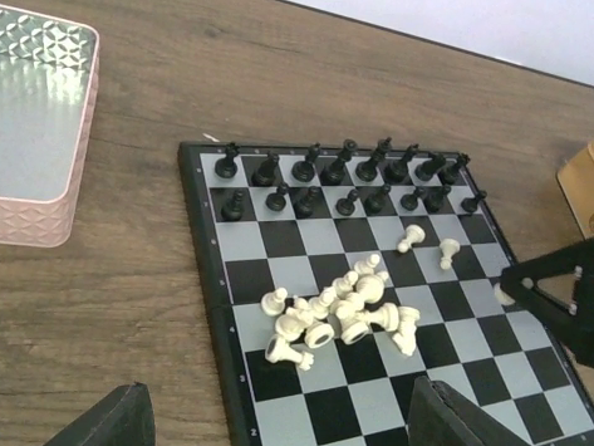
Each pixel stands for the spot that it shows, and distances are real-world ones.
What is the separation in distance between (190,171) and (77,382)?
16.9cm

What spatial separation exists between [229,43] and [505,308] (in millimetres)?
361

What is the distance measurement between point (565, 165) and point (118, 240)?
1.675ft

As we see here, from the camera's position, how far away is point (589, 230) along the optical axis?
1.693 feet

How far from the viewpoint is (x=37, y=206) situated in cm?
28.0

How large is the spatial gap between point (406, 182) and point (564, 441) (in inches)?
9.22

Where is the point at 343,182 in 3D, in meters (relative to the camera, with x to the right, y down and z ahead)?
(0.039, -0.034, 0.421)

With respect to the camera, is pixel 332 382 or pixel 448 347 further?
pixel 448 347

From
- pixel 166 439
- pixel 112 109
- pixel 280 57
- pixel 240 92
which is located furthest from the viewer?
pixel 280 57

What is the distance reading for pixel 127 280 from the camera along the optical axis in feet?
1.059

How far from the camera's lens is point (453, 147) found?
531 millimetres

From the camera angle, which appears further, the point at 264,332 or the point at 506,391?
the point at 506,391

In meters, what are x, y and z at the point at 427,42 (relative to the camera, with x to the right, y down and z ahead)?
(0.176, -0.244, 0.673)

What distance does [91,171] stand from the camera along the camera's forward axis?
359 millimetres

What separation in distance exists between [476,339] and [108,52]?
39.3 cm

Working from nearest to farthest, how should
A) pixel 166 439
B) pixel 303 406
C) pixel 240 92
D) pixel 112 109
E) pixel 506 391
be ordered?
pixel 166 439, pixel 303 406, pixel 506 391, pixel 112 109, pixel 240 92

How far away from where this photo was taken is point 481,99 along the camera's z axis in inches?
23.78

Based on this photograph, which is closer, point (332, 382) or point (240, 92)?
point (332, 382)

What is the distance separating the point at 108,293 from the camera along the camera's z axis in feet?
1.028

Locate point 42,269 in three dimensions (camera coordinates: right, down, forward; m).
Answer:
(-0.163, 0.030, 0.307)

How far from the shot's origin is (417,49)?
62.1 centimetres

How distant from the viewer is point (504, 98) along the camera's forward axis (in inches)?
24.60

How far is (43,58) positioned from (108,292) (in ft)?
0.689
